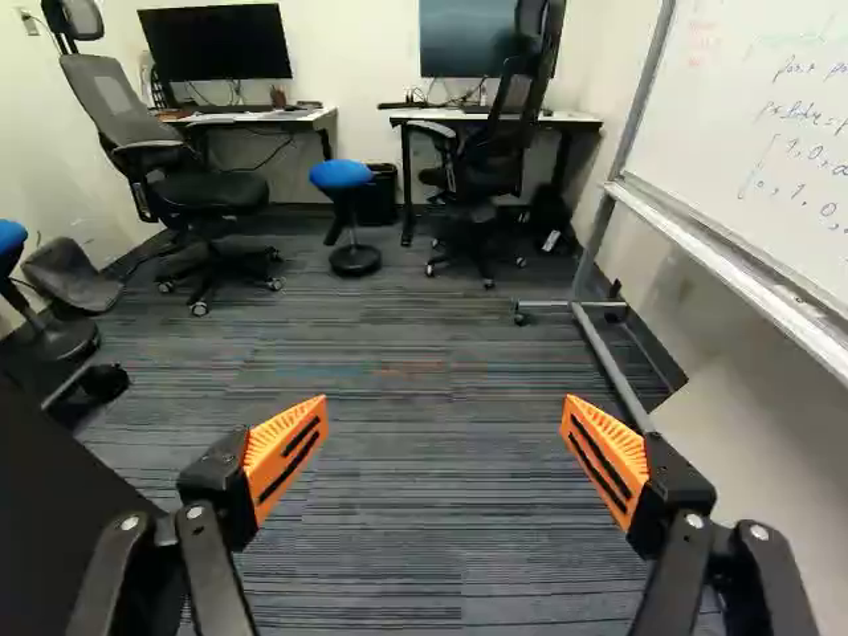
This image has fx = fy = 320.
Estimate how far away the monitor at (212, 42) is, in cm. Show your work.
Actual size: about 81.3 cm
Edge pixels: (149, 45), (285, 40)
Apparent size = sqrt((285 - 149)^2 + (45 - 40)^2) = 136 px
Distance = focal length * actual size / apparent size = 320 * 81.3 / 136 = 191.3 cm
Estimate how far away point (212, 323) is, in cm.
157.5
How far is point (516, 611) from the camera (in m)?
0.770
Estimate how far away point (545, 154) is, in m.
2.328
